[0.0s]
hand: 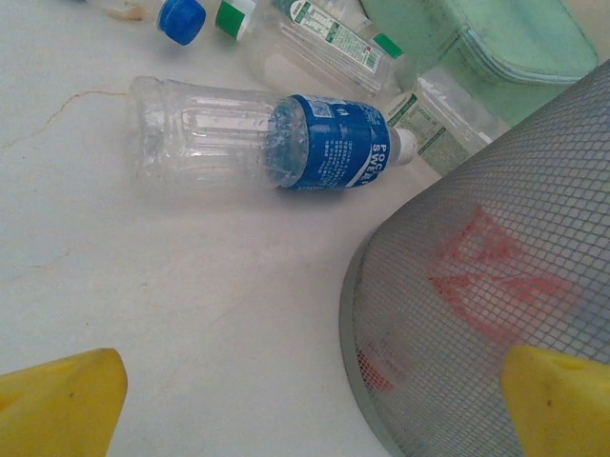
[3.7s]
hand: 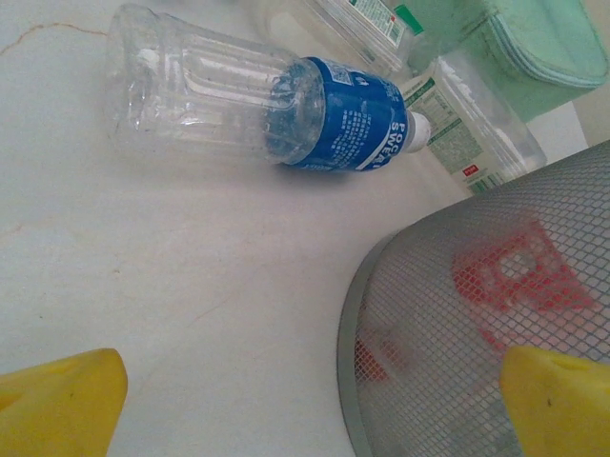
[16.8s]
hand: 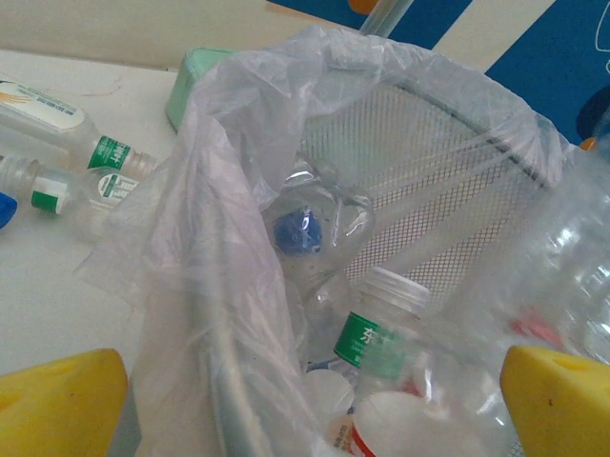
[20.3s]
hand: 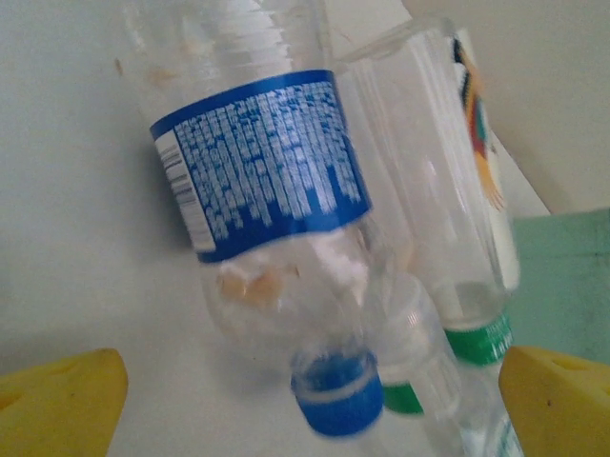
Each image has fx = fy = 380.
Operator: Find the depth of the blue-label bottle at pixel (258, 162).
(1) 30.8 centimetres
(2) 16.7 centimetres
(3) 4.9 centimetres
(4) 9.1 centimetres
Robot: (4)
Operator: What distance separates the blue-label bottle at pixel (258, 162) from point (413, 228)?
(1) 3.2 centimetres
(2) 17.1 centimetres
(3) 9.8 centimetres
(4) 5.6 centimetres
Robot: (3)
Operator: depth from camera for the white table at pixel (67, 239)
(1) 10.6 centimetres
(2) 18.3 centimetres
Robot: (1)
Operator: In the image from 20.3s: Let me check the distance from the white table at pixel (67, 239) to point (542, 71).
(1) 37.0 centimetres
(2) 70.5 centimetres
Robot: (1)
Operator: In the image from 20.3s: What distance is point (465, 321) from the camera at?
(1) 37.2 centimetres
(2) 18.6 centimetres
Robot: (2)
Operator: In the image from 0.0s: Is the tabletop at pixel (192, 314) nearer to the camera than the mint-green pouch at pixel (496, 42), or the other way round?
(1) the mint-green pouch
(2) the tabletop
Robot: (2)
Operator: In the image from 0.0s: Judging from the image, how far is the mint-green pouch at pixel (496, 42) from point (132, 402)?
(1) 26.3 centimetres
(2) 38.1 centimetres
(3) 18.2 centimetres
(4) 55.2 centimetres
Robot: (2)
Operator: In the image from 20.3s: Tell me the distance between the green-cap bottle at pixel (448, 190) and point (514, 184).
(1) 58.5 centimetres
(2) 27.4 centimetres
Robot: (2)
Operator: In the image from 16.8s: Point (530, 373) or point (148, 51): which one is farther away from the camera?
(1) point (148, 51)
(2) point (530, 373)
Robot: (1)
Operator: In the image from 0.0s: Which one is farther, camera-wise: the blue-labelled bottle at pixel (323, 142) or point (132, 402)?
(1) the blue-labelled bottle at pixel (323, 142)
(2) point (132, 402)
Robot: (1)
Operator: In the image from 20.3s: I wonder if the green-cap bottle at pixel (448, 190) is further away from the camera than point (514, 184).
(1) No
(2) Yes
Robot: (1)
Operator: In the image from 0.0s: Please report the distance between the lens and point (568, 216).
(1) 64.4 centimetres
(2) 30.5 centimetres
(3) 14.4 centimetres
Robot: (3)
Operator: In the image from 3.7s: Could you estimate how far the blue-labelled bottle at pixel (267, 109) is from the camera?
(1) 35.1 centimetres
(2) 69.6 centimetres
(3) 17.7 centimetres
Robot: (3)
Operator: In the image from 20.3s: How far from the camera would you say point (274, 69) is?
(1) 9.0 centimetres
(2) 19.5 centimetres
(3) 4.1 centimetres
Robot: (1)
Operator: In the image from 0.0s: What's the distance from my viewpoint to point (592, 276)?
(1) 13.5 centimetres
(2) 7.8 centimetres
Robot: (1)
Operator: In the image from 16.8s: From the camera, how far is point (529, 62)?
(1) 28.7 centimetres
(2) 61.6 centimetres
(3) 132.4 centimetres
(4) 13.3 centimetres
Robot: (2)
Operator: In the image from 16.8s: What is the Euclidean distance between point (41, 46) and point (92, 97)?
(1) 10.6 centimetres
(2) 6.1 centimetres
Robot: (1)
